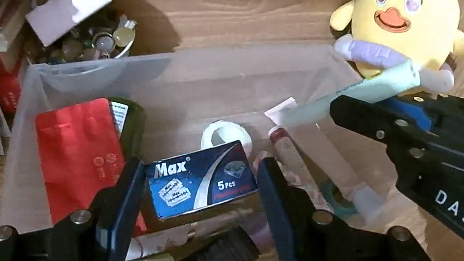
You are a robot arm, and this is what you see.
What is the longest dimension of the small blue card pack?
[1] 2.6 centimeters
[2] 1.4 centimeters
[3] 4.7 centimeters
[3] 4.7 centimeters
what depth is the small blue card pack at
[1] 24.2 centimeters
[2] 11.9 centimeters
[2] 11.9 centimeters
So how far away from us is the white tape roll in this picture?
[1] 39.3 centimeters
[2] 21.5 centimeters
[2] 21.5 centimeters
